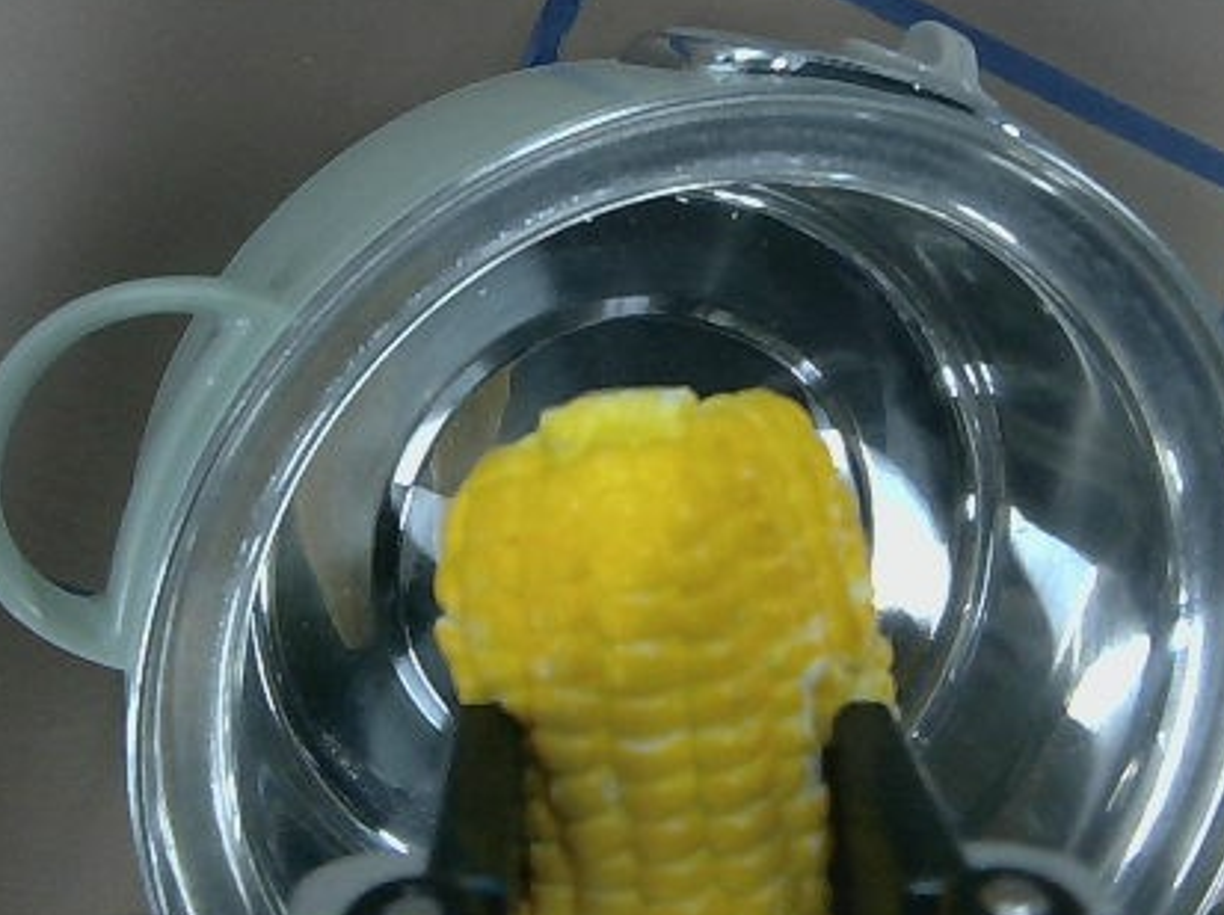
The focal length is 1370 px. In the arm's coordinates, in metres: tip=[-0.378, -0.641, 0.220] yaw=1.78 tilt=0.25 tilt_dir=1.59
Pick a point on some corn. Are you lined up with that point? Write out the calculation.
Corn: pixel (656, 564)
Spot straight below the gripper: (665, 781)
Offset right in the picture ≈ 0.002 m
Offset up in the picture ≈ 0.024 m
Picture right, in the arm's axes = (cos(yaw), sin(yaw)) = (cos(1.78), sin(1.78)) = (-0.208, 0.978)
Picture up, in the arm's axes = (-sin(yaw), cos(yaw)) = (-0.978, -0.208)
Move = offset right * picture right + offset up * picture up = 0.002 * (-0.208, 0.978) + 0.024 * (-0.978, -0.208) = (-0.024, -0.003) m
Goal = tip + move = (-0.378, -0.641) + (-0.024, -0.003) = (-0.402, -0.644) m
Length of the move = sqrt((-0.024)^2 + (-0.003)^2) = 0.024 m
Lined up (within 0.02 m)? 0.024 >= 0.02, so no
